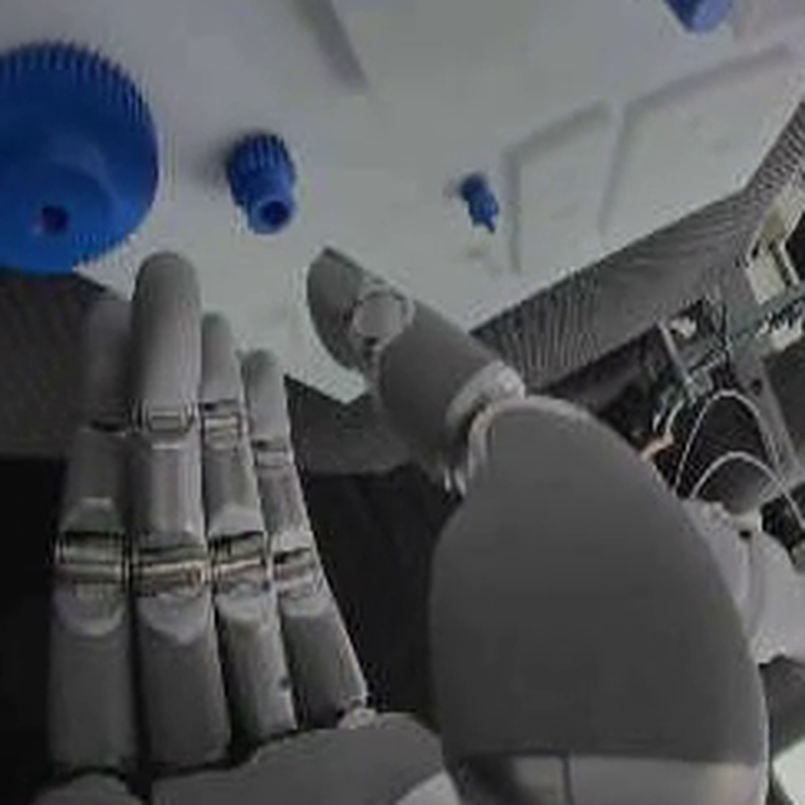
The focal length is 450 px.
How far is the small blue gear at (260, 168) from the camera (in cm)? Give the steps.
Physical span: about 2.6 cm
Opposite edges: (260, 133), (260, 232)
Apparent span = 232 - 133 = 99 px
Distance from the camera = focal length * physical span / apparent span = 450 * 2.6 / 99 = 11.8 cm
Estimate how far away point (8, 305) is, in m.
0.135
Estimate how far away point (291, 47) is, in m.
0.102
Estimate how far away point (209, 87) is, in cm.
10.3
